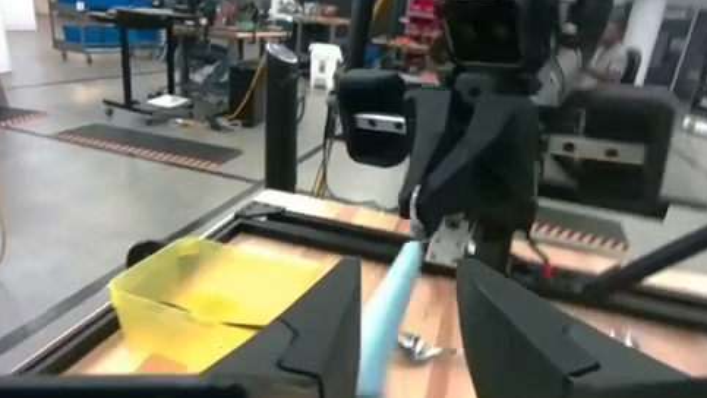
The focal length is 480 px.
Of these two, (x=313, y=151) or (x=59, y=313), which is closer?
(x=59, y=313)

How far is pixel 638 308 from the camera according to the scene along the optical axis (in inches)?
23.13

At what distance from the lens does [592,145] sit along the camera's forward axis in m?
0.234

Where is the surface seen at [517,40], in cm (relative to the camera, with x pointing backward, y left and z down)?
(-24.5, -8.6, -8.3)

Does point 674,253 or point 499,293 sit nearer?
point 499,293

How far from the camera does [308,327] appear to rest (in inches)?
2.82

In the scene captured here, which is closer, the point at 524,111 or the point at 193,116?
the point at 524,111

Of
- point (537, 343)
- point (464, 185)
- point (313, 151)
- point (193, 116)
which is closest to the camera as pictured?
point (537, 343)

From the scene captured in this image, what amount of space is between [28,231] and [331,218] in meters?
2.263

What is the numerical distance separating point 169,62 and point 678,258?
15.948ft

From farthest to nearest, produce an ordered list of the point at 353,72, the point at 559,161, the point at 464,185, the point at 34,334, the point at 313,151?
the point at 313,151
the point at 34,334
the point at 353,72
the point at 559,161
the point at 464,185

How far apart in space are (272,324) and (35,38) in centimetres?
664.2

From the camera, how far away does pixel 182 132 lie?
4145mm

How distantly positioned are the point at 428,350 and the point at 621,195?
0.313 m

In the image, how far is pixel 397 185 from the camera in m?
3.413

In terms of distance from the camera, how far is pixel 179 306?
0.534m

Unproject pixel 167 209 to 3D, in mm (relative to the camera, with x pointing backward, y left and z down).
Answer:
(-2753, 1066, 62)

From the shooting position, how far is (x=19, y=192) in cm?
277.8

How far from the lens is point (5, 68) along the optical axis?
482.5 cm

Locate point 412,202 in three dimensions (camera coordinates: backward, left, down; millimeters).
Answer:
(-214, -27, 2)

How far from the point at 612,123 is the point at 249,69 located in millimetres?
4537

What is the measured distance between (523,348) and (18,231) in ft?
9.321

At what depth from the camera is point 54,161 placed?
10.695ft
